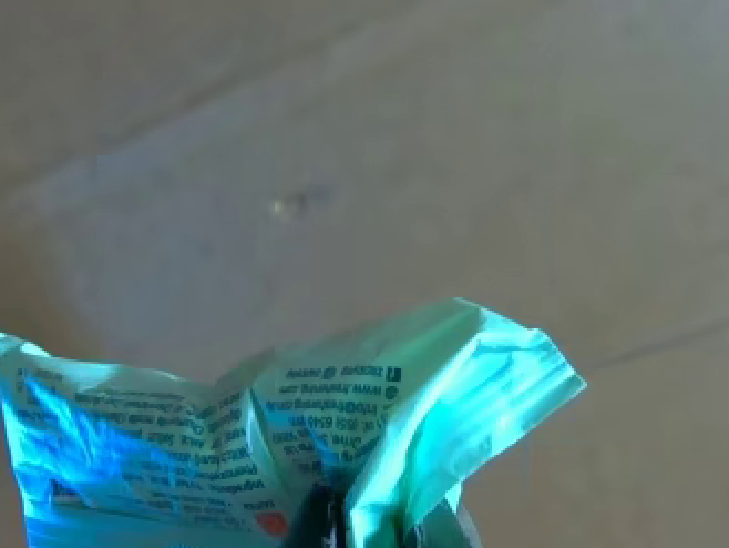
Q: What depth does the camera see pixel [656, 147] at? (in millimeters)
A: 241 mm
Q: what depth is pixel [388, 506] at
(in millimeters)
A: 84 mm
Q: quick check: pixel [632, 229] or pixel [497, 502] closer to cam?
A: pixel [632, 229]
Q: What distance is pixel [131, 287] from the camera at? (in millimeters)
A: 280 mm
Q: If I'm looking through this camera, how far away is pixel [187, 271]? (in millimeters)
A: 275 mm
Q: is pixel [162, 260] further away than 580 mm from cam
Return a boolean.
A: false
